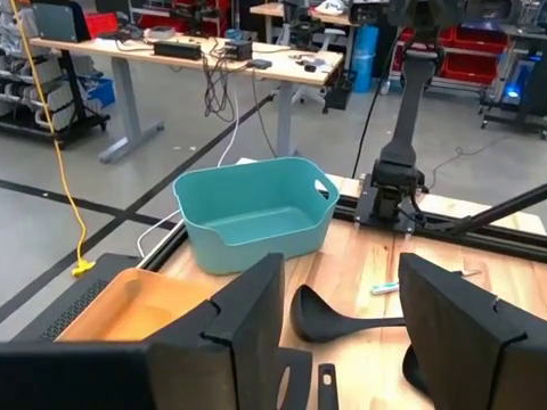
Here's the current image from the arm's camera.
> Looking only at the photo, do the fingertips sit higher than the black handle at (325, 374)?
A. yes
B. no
A
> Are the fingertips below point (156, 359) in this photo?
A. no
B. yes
A
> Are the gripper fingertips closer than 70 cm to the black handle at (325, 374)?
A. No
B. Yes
B
